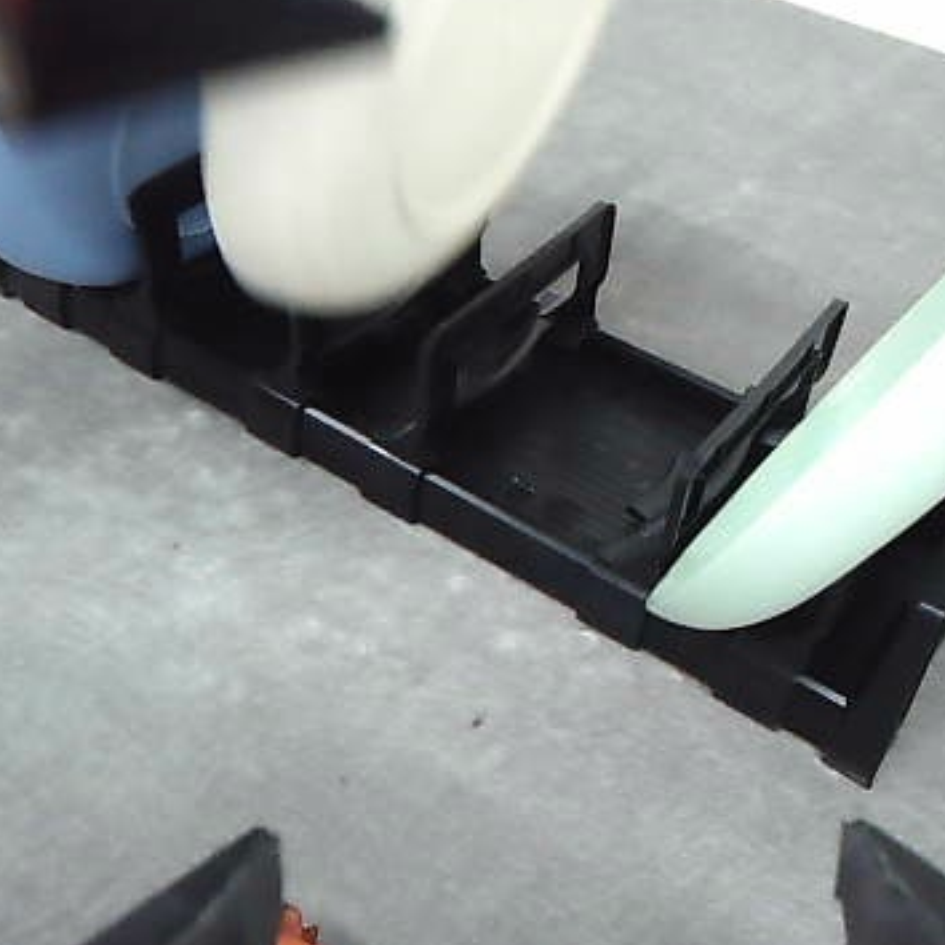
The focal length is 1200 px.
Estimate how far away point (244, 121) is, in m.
0.276
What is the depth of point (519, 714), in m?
0.370
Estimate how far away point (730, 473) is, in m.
0.378
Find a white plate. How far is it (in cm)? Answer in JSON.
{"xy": [361, 164], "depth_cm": 28.6}
